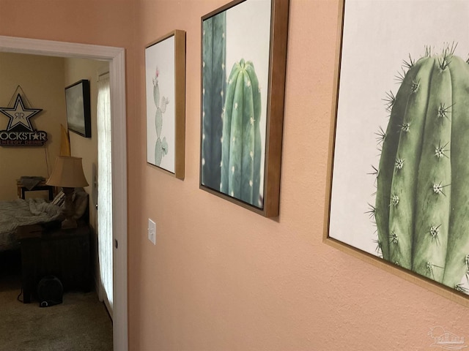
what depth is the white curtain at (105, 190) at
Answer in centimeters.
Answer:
481cm
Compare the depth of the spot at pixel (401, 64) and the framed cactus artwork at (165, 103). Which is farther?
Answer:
the framed cactus artwork at (165, 103)
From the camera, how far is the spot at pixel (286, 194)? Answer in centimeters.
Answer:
245cm
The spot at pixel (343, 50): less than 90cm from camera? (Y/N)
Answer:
N
